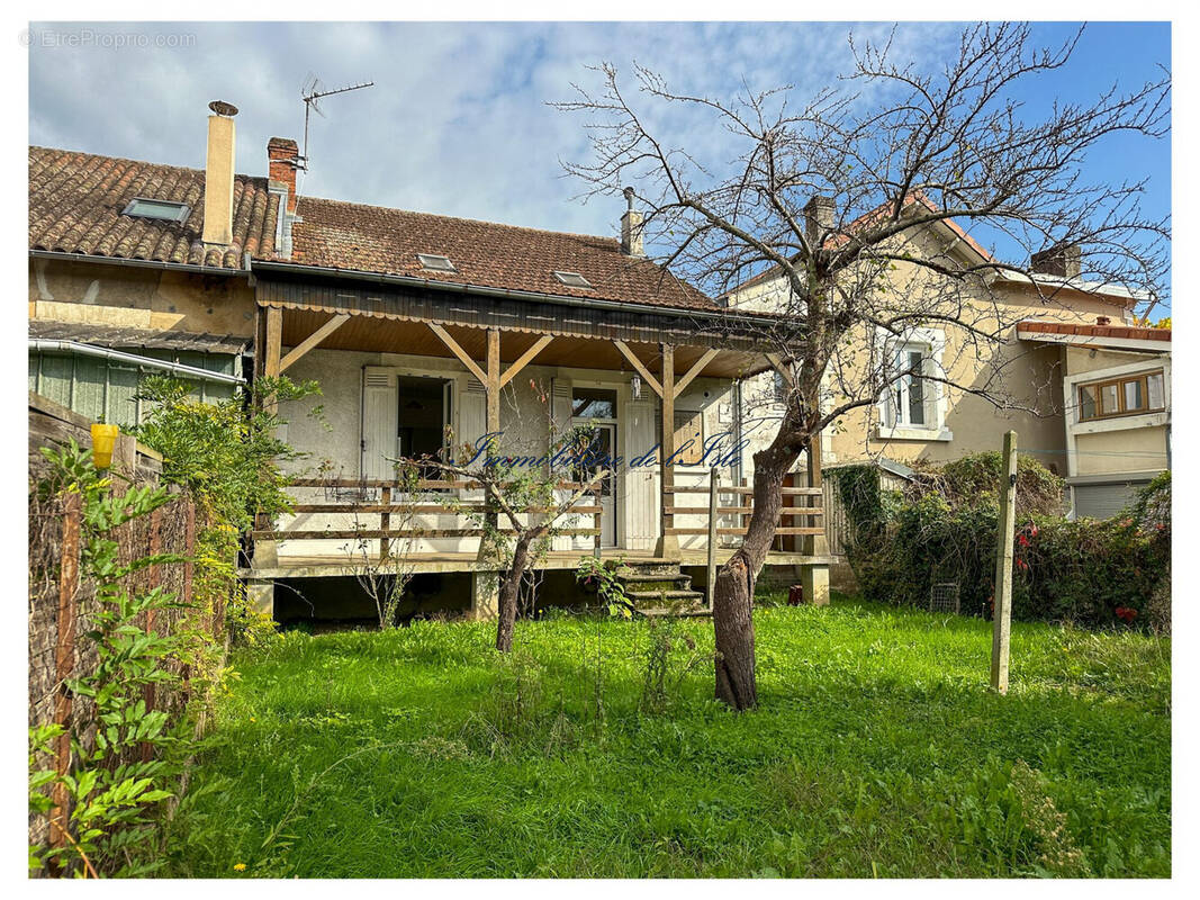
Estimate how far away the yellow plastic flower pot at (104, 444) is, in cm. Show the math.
Opposite edges: (104, 423), (104, 470)
Actual span ≈ 15.6 cm
Span in pixels = 470 - 423 = 47 px
Focal length ≈ 770 px
Depth = focal length × actual span / span in pixels = 770 × 15.6 / 47 = 255.6 cm
